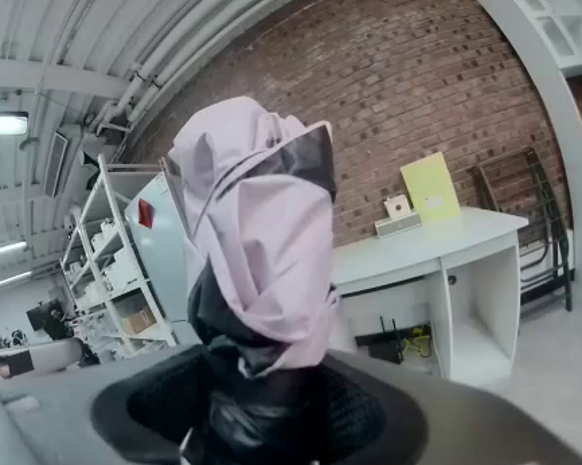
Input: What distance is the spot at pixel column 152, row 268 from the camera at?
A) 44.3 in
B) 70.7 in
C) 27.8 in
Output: A
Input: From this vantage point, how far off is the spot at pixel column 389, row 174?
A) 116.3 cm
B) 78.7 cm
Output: A
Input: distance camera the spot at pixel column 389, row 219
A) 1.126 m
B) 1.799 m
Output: A
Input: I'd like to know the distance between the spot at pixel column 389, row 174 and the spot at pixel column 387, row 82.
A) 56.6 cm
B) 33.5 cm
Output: A
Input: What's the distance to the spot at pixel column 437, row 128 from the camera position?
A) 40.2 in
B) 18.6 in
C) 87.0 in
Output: A
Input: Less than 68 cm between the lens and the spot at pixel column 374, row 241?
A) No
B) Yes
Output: A
